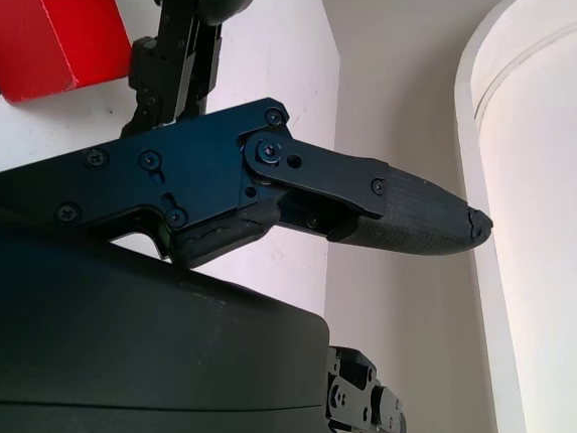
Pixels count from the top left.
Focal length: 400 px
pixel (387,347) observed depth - 65 centimeters.
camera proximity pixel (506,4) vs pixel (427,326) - Pixel (427,326).
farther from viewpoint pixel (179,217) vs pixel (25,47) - Pixel (25,47).
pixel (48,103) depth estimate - 22 centimeters.
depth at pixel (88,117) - 25 centimeters.
